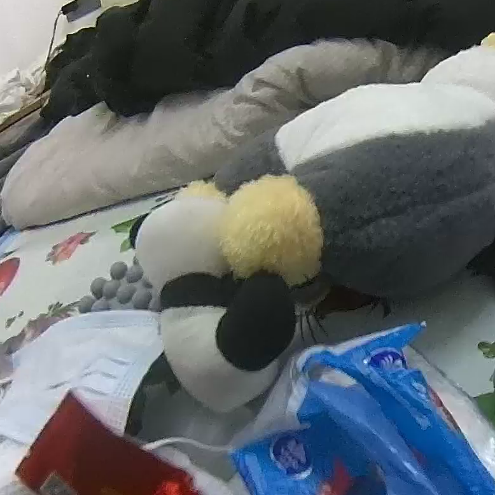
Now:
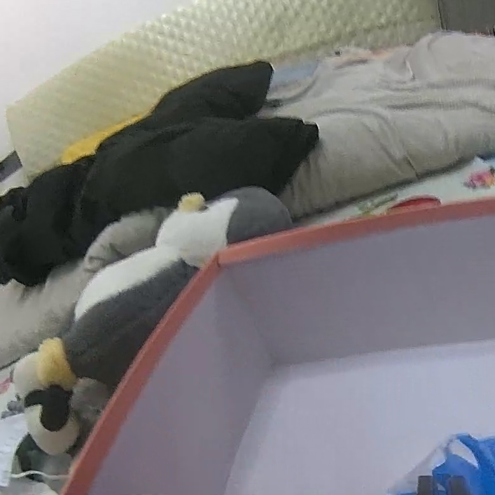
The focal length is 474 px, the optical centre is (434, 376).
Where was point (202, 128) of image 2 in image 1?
out of view
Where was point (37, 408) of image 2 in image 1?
[213, 313]
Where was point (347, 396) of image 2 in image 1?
out of view
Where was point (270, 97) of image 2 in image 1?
out of view
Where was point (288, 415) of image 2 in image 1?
out of view
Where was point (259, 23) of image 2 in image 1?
out of view
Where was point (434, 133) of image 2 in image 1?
out of view
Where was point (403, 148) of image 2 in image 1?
out of view
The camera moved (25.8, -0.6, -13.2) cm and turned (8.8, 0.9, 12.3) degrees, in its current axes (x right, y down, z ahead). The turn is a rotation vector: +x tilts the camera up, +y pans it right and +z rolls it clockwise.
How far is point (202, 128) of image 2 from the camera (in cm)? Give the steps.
In image 1: out of view, so can't triangulate
Depth ≈ 49.0 cm
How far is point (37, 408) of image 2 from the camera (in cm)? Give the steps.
In image 1: (213, 313)
Lens distortion: too large to triangulate
Depth ≈ 31.3 cm
